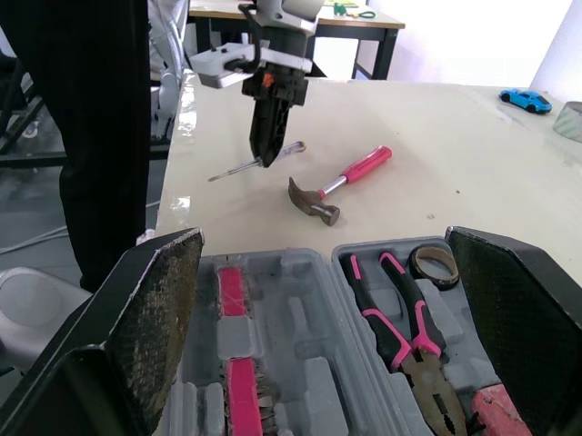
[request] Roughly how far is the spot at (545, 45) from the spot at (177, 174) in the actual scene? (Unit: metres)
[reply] About 0.812 metres.
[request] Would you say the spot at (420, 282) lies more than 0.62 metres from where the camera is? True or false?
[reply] False.
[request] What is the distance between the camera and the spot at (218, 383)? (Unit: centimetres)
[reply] About 21.1 centimetres.
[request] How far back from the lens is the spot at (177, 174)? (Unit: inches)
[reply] About 16.0 inches.
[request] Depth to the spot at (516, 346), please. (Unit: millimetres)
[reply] About 71 millimetres.
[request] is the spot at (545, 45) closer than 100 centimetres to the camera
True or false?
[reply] True.
